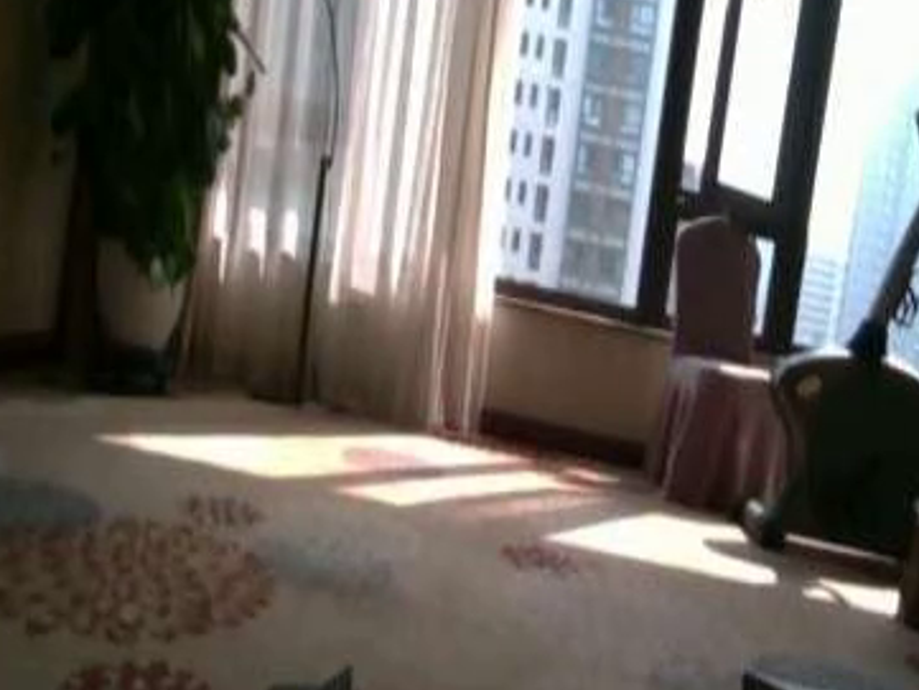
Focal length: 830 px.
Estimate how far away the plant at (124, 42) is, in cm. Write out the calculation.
Real size ≈ 64.3 cm
Opposite edges: (51, 49), (241, 32)
Apparent size = √((241 − 51)² + (49 − 32)²) = 191 px
Depth = focal length × real size ÷ apparent size = 830 × 64.3 ÷ 191 = 279.4 cm
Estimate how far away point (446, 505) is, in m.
2.47
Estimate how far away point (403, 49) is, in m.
3.57
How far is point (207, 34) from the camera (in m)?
2.97
